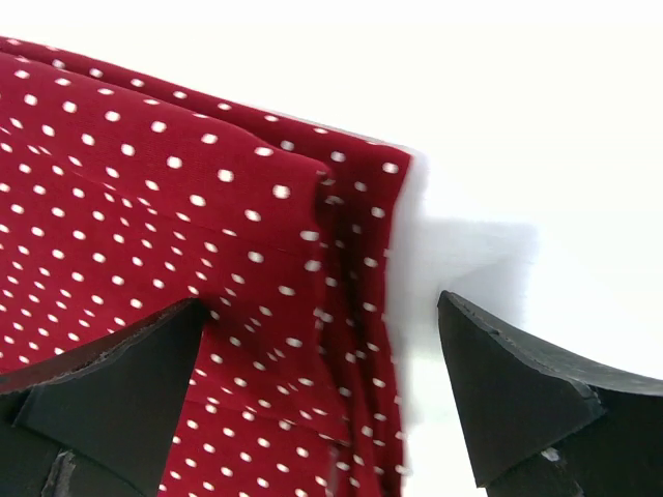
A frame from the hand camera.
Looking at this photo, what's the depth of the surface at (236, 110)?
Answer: Roughly 14.1 centimetres.
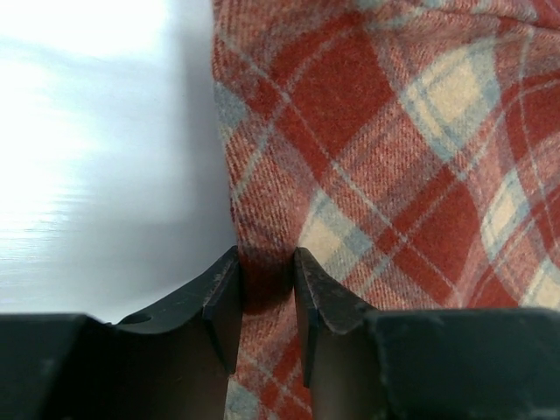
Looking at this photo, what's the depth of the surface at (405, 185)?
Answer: Roughly 16.0 centimetres.
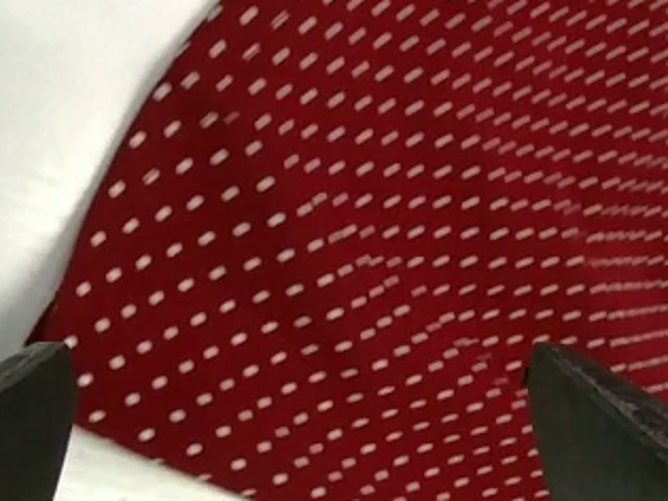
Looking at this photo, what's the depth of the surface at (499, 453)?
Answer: Roughly 33.6 centimetres.
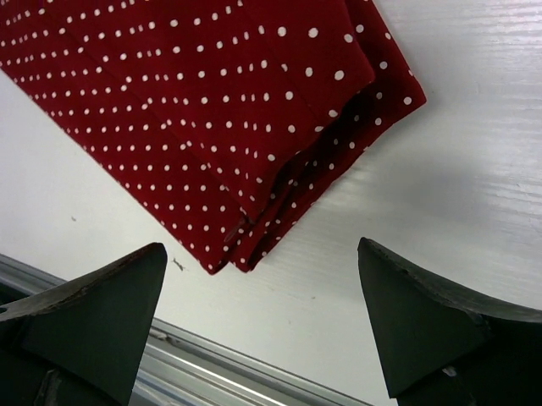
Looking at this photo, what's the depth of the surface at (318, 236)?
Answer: Roughly 19.8 centimetres.
